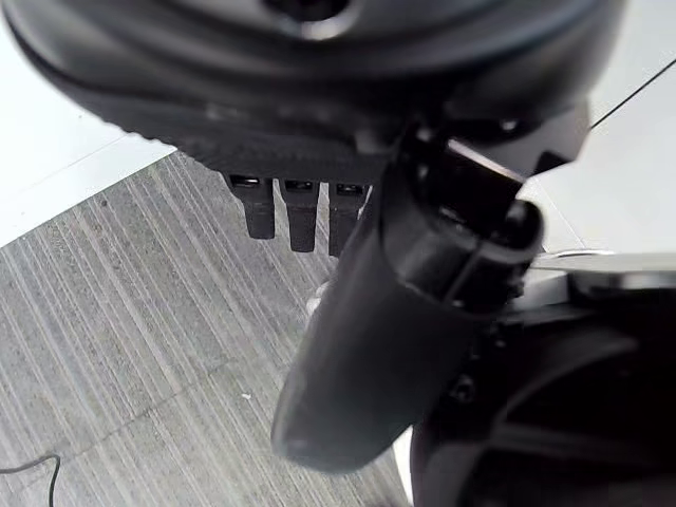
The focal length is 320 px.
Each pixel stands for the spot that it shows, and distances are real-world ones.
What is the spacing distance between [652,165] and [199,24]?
1.732ft

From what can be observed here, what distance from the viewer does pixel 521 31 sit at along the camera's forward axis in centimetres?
4.1

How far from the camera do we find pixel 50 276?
64.0 centimetres

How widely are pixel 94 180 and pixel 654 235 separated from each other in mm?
946

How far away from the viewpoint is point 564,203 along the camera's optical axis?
0.553 metres

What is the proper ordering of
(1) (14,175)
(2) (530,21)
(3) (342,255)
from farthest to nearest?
(1) (14,175), (3) (342,255), (2) (530,21)

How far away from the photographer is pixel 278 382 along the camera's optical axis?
2.068 ft

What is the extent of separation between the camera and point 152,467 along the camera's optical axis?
0.595 meters

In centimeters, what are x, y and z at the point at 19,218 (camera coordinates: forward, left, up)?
(59.7, 62.9, 8.9)

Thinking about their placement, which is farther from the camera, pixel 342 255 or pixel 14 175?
pixel 14 175

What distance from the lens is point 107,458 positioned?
0.594 metres

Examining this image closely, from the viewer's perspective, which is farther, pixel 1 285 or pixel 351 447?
pixel 1 285

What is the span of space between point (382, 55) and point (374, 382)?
0.178 feet

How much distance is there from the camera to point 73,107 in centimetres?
46.7

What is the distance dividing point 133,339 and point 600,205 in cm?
85.6

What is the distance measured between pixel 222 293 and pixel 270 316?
110 mm

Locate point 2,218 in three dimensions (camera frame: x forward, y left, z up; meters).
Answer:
(0.573, 0.638, 0.086)

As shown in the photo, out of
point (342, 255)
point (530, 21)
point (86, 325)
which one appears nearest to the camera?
point (530, 21)

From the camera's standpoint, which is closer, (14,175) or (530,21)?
(530,21)

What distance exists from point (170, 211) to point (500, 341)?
0.739 metres

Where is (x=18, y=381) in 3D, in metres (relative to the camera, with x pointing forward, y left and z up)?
(0.609, 0.647, -0.226)

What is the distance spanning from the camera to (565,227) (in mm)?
583

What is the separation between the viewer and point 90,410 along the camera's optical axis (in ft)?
1.990
